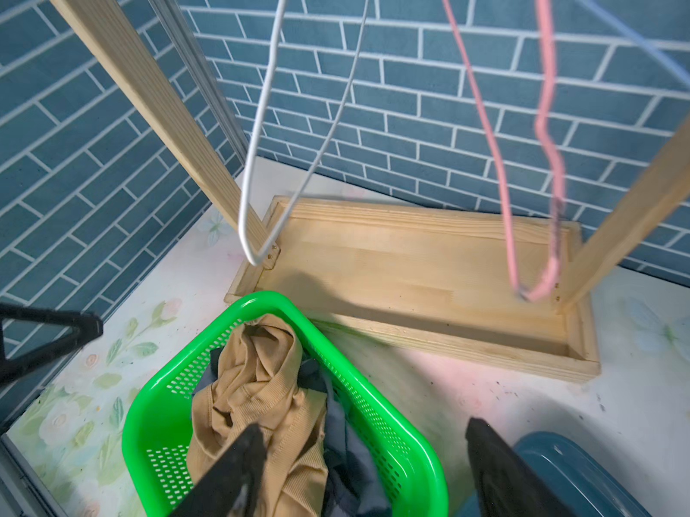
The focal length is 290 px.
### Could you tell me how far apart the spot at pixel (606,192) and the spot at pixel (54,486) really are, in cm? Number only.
93.1

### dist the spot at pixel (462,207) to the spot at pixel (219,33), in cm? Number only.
56.2

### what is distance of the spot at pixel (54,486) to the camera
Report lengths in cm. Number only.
46.0

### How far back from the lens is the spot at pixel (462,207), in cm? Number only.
58.3

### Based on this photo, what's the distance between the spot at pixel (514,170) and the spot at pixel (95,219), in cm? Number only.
77.5

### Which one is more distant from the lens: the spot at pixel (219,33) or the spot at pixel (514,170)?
spot at pixel (219,33)

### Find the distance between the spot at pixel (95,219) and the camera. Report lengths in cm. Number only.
59.3

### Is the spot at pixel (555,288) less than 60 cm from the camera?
yes

